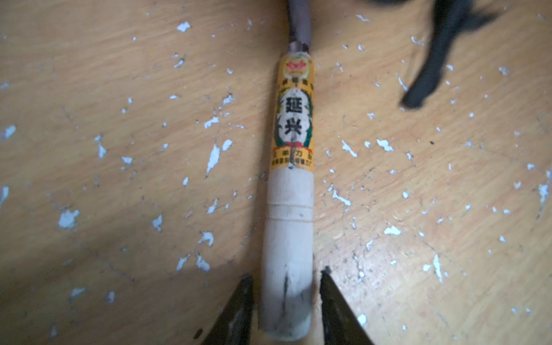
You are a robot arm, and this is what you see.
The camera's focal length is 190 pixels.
Operator: Is the yellow label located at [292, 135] beyond where the jaws end up after a 10 millimetres advance along their pointing direction?
Robot: Yep
Operator: If the jaws kept going straight ahead, would they pass within 33 millimetres of the yellow label?
Robot: Nope
